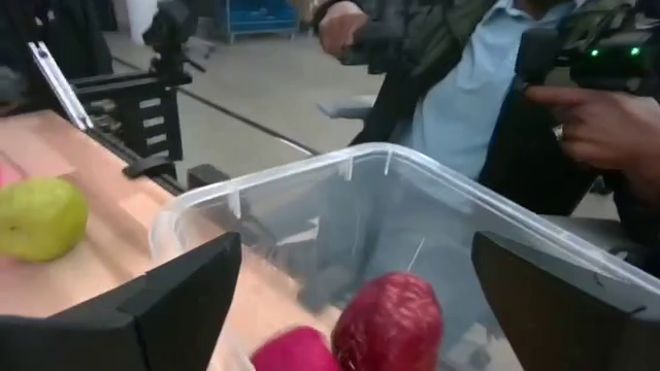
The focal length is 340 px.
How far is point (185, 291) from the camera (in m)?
0.072
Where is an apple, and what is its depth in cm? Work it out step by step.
Location: (44, 211)
Edges: (44, 177), (44, 261)
Size in pixels = 261 - 177 = 84 px
True size ≈ 7.5 cm
Distance = focal length * true size / size in pixels = 340 * 7.5 / 84 = 30.4 cm
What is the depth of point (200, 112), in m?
2.705
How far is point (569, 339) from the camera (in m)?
0.070
